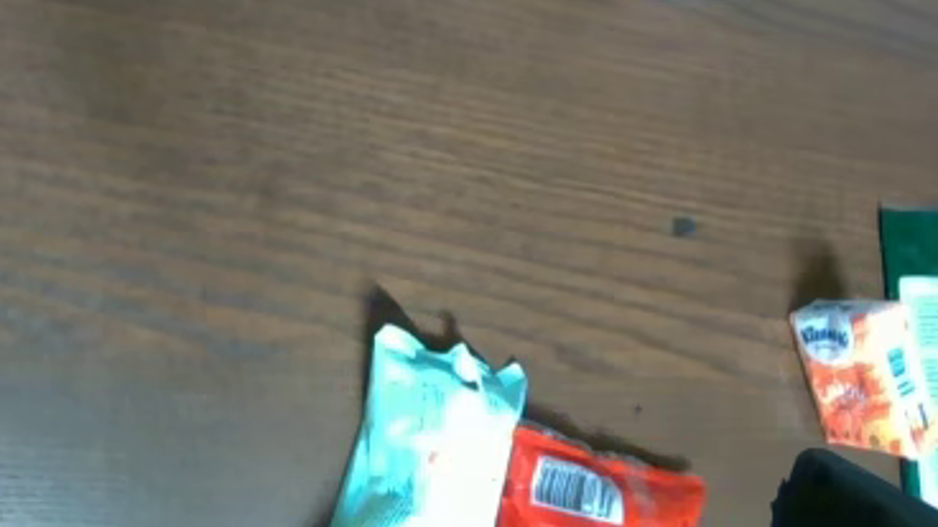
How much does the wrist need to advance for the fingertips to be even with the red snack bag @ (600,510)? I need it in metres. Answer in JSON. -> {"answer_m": 0.197}
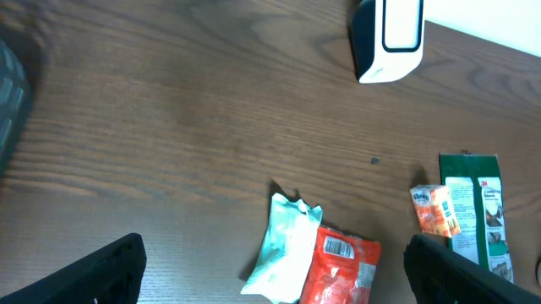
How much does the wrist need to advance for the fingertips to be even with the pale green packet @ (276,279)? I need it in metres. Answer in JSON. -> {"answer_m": 0.163}
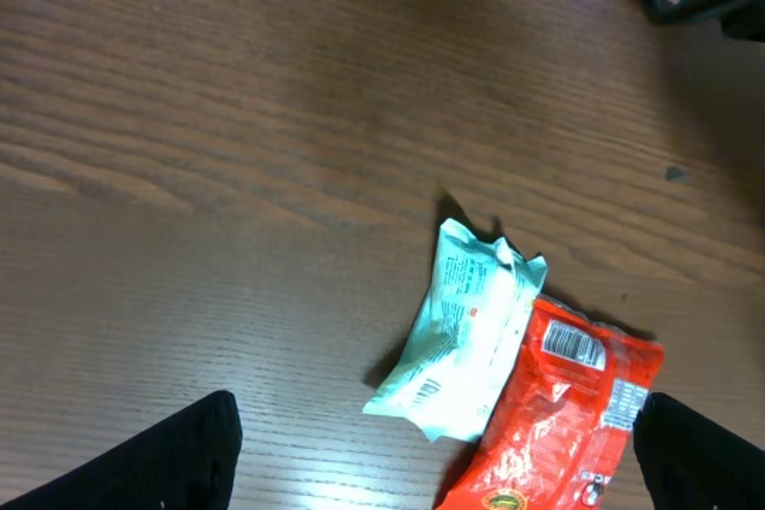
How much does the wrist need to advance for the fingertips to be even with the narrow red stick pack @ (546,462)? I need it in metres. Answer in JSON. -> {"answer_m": 0.131}
